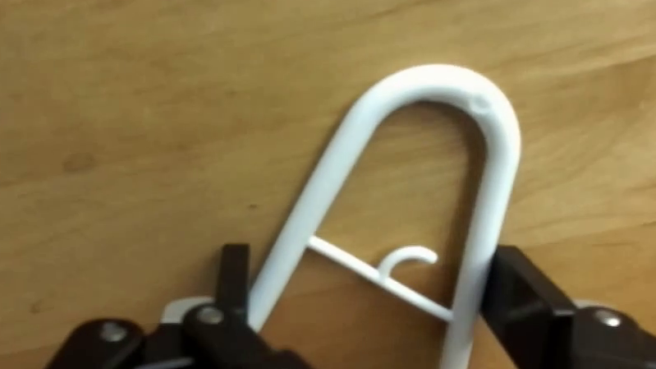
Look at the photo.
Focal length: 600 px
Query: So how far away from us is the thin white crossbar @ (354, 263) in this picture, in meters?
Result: 0.167 meters.
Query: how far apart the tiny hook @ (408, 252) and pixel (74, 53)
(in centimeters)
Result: 9.9 centimeters.
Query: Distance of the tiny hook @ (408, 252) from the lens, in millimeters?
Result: 168 millimeters.
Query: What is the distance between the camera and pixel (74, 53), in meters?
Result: 0.133 meters.
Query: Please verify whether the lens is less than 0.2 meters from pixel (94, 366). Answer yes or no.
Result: Yes.
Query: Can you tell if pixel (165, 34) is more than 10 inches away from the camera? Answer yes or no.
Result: No.
